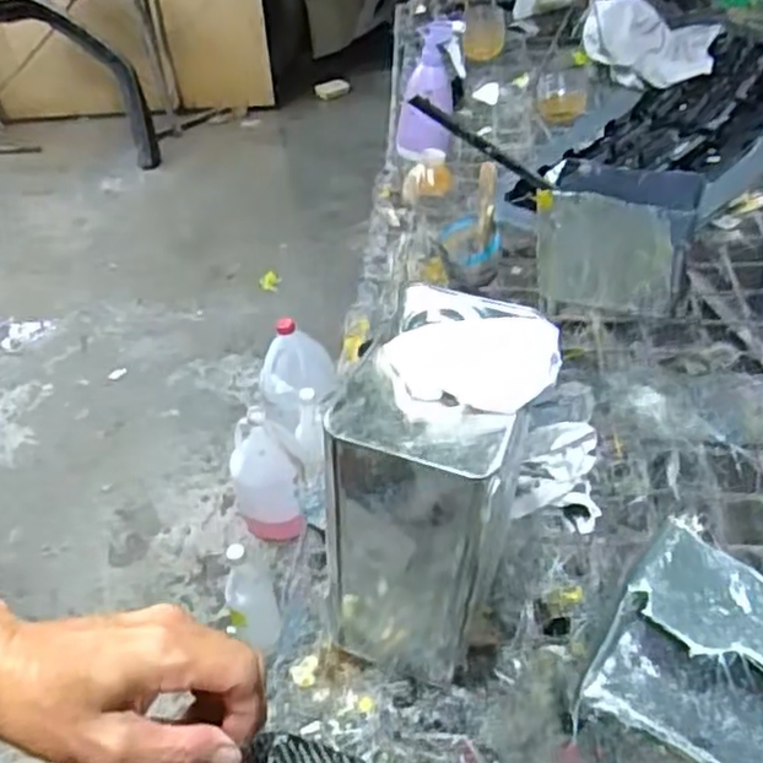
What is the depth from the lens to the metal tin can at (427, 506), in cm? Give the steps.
Edges: (472, 295), (360, 659)
Real span parallel to the image plane ≈ 27.4 cm
Span in pixels = √((472 - 360)² + (659 - 295)²) = 381 px
Focal length ≈ 790 px
Depth = focal length × real span / span in pixels = 790 × 27.4 / 381 = 56.8 cm
